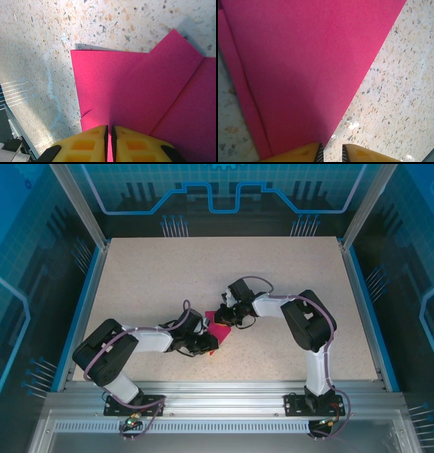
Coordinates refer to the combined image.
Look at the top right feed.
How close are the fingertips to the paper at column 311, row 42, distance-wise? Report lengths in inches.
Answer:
~2.2 inches
